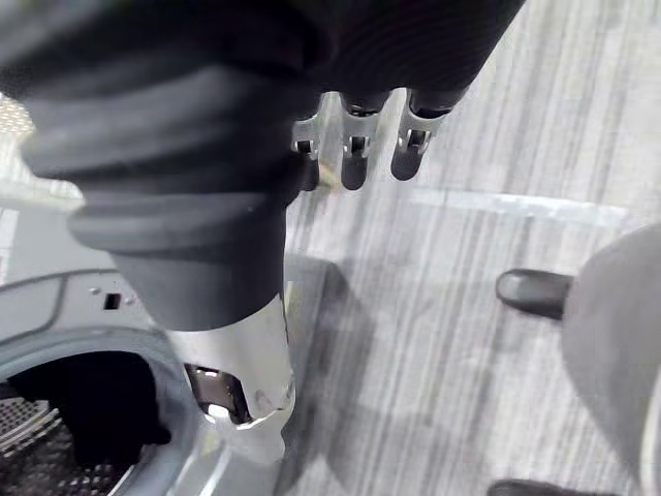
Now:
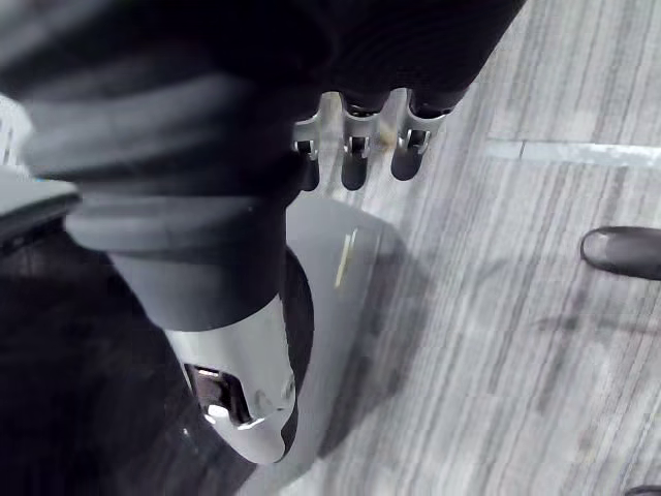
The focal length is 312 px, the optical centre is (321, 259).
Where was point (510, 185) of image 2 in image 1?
[437, 230]
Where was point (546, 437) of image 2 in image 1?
[477, 467]
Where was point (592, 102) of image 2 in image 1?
[503, 156]
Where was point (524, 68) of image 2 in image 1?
[445, 124]
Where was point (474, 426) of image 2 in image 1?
[414, 459]
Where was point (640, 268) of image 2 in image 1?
[548, 308]
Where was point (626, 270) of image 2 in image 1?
[536, 309]
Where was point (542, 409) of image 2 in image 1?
[472, 441]
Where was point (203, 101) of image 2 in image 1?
on the gripper
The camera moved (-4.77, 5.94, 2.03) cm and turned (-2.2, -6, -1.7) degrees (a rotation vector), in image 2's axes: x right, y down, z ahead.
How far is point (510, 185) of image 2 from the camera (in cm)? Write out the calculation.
Same point in image 1: (437, 230)
Lens distortion: small
With the camera's turn undone = (437, 230) rotated by (2.2, 6, 1.7) degrees = (477, 220)
Parallax in y = 220 - 185 = 35 px
Pixels from centre = 220 - 259 = -39 px
Depth = (focal length · move down - pixels from centre · move ahead) / parallax = (312 · 5.94 - (-39) · 2.03) / 35 = (1853.28 - (-79.17)) / 35 = 1932.45 / 35 = 55.2 cm
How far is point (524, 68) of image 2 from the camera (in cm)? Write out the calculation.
Same point in image 1: (445, 124)
Lens distortion: small
With the camera's turn undone = (445, 124) rotated by (2.2, 6, 1.7) degrees = (492, 107)
Parallax in y = 107 - 68 = 39 px
Pixels from centre = 107 - 259 = -152 px
Depth = (focal length · move down - pixels from centre · move ahead) / parallax = (312 · 5.94 - (-152) · 2.03) / 39 = (1853.28 - (-308.56)) / 39 = 2161.84 / 39 = 55.4 cm
